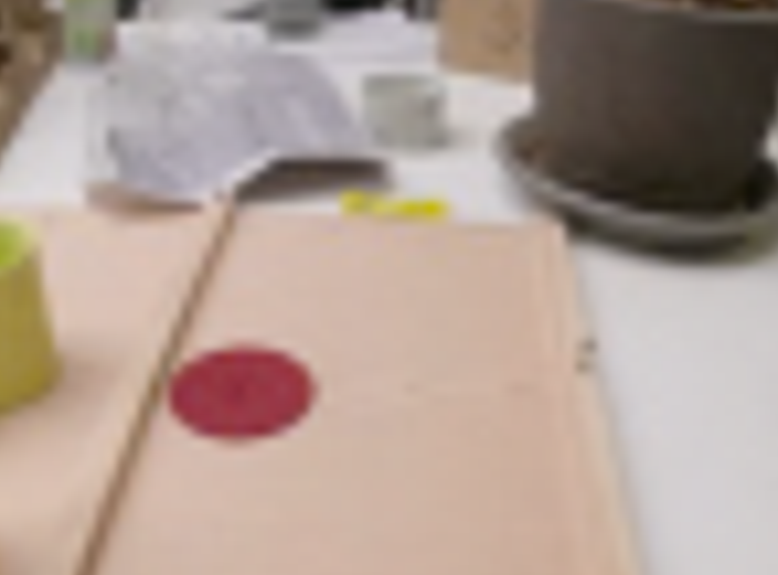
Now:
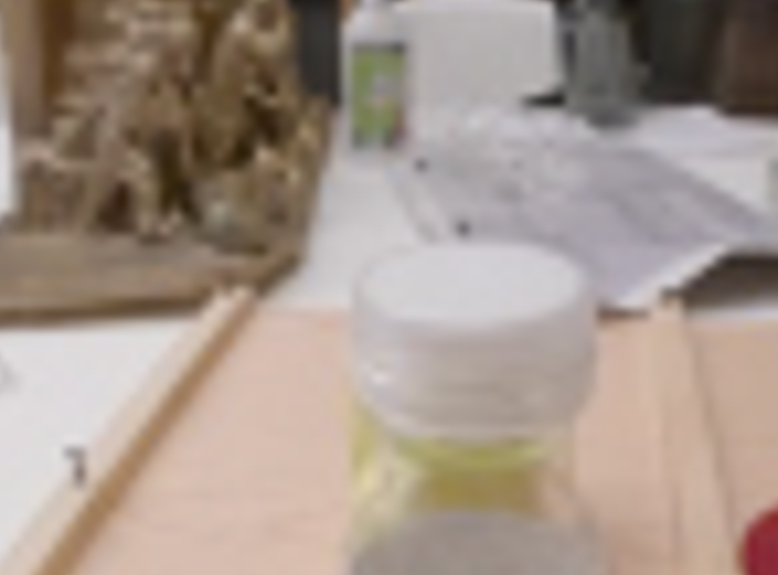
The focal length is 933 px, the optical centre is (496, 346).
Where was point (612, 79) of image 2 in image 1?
out of view
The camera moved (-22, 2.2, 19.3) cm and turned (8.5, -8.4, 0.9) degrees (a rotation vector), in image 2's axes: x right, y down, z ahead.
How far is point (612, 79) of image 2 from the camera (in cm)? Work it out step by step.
Match in image 1: out of view, so can't triangulate
Estimated depth ≈ 101.4 cm
